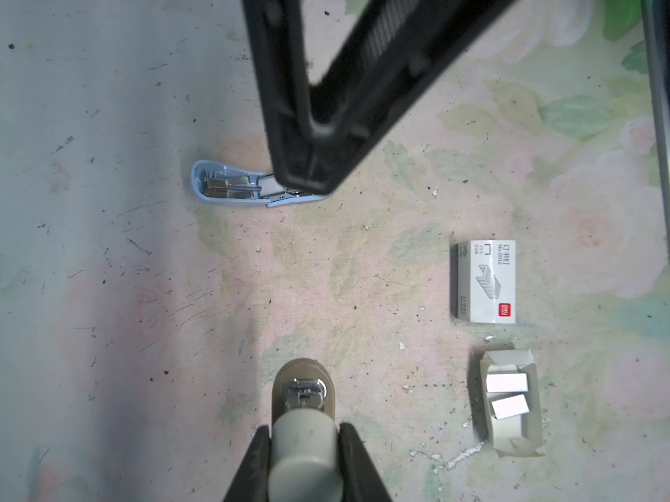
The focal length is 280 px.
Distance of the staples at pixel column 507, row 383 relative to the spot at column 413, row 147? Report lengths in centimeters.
Around 17.8 centimeters.
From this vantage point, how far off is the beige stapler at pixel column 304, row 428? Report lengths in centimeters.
Around 8.0 centimeters.
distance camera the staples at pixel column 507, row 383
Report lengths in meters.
Around 0.211 meters.
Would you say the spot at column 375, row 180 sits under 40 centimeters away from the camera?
Yes.
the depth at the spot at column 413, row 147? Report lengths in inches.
Around 9.3 inches.
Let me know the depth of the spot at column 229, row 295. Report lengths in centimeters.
Around 23.1 centimeters.
